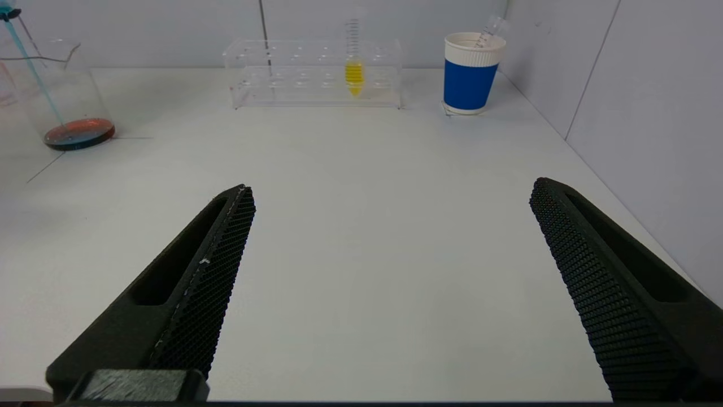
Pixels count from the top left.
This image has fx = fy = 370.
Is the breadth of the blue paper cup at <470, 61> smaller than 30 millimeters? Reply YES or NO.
NO
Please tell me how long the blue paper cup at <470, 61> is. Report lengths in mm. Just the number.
108
